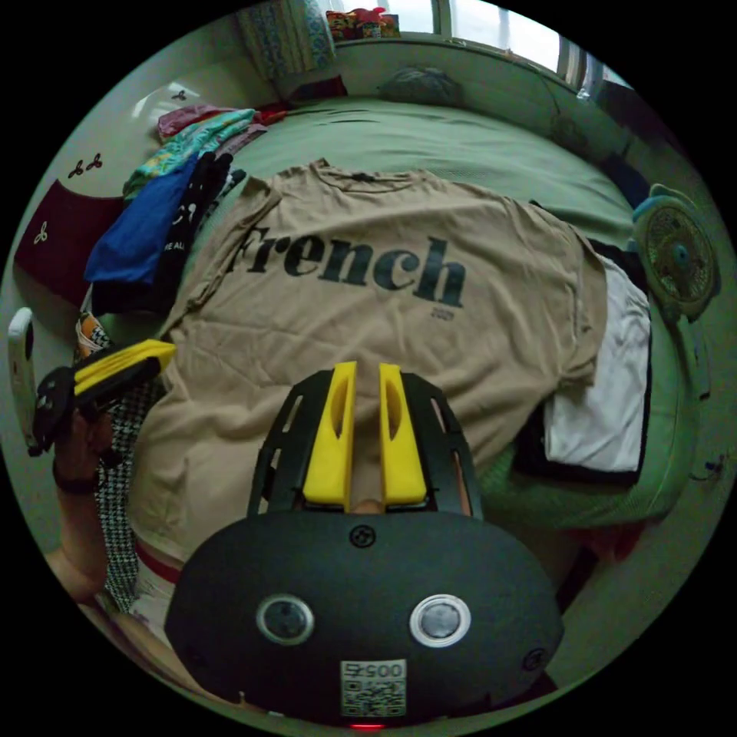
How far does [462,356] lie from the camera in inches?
8.66

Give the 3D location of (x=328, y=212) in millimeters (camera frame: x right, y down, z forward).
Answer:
(-69, -259, 286)

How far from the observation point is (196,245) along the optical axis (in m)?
0.309

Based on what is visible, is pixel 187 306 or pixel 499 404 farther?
pixel 187 306

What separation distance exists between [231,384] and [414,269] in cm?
28.0

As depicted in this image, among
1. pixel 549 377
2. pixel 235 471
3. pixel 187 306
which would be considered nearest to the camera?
pixel 549 377

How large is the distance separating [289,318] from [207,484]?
24.5 centimetres

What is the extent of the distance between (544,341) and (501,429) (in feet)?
0.369

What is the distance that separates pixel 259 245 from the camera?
0.923 ft

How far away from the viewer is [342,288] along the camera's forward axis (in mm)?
257

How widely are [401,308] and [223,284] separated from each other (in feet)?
0.933

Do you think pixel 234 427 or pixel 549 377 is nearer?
pixel 549 377

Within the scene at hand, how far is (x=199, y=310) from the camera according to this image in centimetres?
28.0

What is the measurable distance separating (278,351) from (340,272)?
5.08 inches

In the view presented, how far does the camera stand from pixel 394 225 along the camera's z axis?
0.849 feet

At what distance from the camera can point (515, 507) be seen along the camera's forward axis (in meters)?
0.191

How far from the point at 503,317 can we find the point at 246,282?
35.5 cm

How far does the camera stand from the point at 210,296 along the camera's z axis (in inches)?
11.03

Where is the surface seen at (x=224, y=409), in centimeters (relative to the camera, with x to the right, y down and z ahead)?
(-19.1, 4.7, 24.0)

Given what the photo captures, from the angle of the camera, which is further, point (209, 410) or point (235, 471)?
point (209, 410)

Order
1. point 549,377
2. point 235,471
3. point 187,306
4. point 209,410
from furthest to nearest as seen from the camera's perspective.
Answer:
point 187,306
point 209,410
point 235,471
point 549,377

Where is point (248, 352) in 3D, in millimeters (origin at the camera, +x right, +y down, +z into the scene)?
(-156, -26, 247)

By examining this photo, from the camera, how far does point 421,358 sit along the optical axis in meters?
0.224
